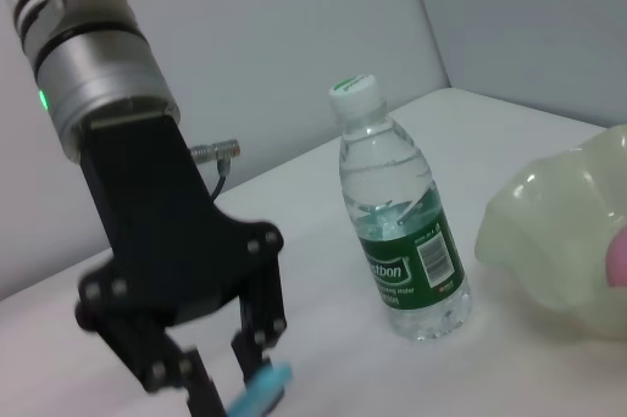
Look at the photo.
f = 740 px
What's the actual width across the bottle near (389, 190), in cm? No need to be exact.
About 6 cm

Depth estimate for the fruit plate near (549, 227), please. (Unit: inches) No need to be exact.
About 21 in

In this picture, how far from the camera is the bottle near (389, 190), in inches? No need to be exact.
About 18 in

